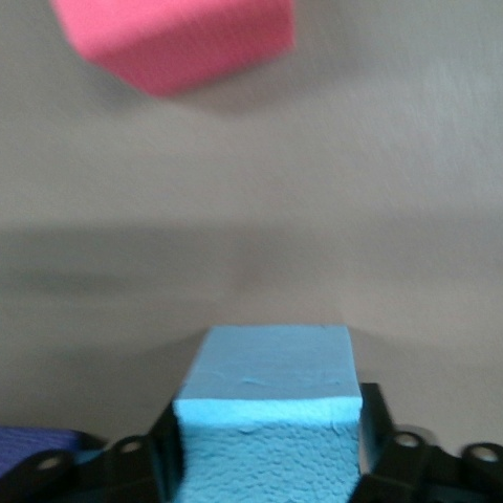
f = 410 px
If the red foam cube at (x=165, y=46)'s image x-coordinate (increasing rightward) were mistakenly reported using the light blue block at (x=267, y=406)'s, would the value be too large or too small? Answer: too large
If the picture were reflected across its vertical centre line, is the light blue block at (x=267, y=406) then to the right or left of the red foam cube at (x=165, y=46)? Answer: left
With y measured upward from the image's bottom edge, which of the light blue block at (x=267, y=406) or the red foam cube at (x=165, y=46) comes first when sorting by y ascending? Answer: the light blue block
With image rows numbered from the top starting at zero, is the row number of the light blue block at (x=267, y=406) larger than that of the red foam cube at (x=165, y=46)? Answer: yes
